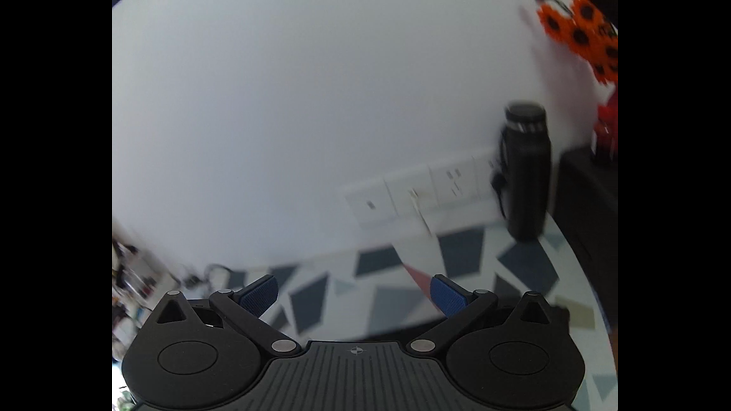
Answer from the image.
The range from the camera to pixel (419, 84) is 33.5 cm.
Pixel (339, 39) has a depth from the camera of 30.1 cm.
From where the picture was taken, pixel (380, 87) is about 34.9 cm away.
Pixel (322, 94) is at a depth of 36.7 cm.
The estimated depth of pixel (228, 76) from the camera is 33.7 cm.
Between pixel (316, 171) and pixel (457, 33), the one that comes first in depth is pixel (457, 33).
